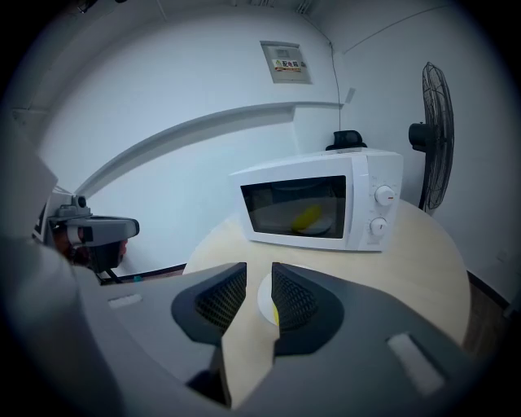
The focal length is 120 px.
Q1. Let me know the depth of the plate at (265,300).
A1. 23.1 centimetres

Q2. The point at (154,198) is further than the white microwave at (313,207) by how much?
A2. 74.6 centimetres

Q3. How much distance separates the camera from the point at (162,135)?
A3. 85.0 centimetres

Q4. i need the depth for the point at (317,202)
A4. 27.5 centimetres

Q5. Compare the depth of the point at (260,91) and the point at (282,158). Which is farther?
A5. the point at (282,158)

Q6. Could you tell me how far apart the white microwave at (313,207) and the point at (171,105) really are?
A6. 127.4 centimetres

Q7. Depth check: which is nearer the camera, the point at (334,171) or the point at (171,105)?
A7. the point at (334,171)

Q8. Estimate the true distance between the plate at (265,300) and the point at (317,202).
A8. 25.4 centimetres

